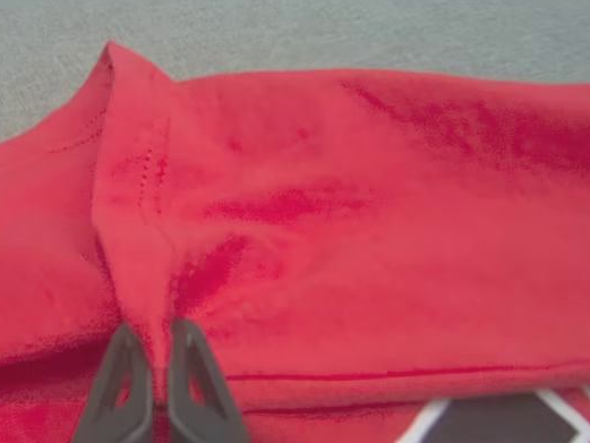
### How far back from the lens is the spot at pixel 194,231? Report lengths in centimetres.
12.7 cm

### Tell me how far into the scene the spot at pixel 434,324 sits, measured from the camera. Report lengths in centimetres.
12.3 cm

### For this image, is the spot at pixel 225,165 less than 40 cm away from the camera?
Yes

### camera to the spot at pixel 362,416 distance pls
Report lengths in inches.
4.5 in

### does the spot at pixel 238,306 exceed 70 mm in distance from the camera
Yes

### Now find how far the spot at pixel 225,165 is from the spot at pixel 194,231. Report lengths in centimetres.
2.8 cm

